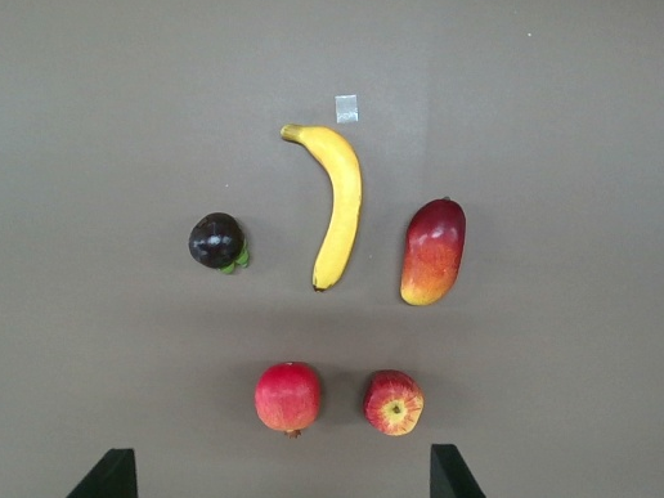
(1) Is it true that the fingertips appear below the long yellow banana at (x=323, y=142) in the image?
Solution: yes
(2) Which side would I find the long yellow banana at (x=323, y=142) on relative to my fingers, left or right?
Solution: right
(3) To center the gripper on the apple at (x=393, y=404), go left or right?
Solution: right
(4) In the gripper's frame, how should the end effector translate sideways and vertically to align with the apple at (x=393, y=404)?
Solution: 3.7 inches right / 4.9 inches down
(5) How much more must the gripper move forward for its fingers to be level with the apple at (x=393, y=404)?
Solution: 15.1 inches
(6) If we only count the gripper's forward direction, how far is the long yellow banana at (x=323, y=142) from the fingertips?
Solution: 15.5 inches
